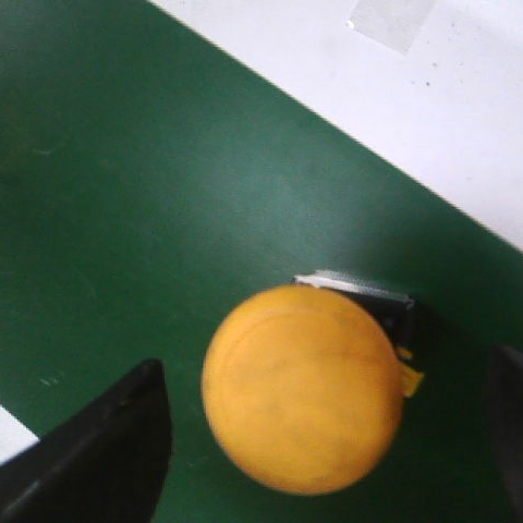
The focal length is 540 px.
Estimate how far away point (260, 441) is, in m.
0.102
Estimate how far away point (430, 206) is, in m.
0.162
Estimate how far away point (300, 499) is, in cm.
17.0
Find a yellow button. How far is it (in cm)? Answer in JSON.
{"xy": [301, 387], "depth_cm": 10.1}
